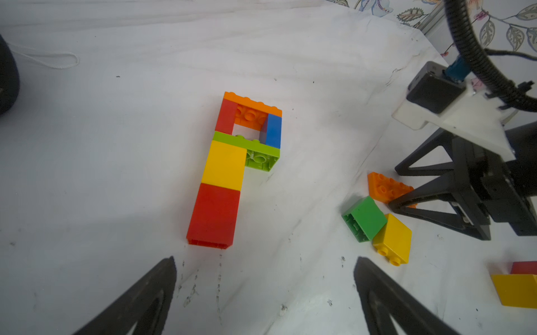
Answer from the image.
If the two were slid sideways, each keeping its distance from the camera, until they overlapped in the picture, which of the long orange brick seen at (386, 185) or the lego letter would be on top?
Answer:
The lego letter
If the long orange brick seen at (386, 185) were turned to face away from the lego letter, which way would it face in the image, right or left?
Answer:
Right
Which statement about distance from the camera is true: the long orange brick seen at (386, 185) is nearer or the lego letter is nearer?
Answer:
The lego letter is nearer
With the camera turning rightward, would whatever is at the centre of the current view leave the shot earlier or later than the long orange brick seen at (386, 185)?
Answer:
Earlier
